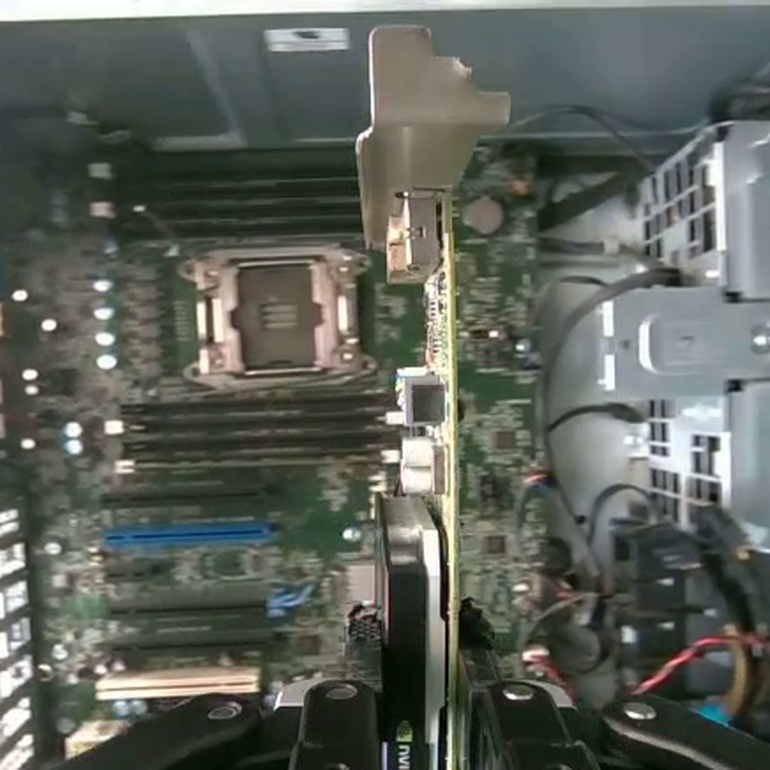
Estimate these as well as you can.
will need to grip the processor socket, how wide is it
Answer in inches. Answer: 3.4
From the camera's point of view, which is nearer: the silver metal bracket near <430, 110> or the processor socket? Answer: silver metal bracket
What distance separates the processor socket near <276, 308> from the silver metal bracket near <430, 110> (inches)? Answer: 10.2
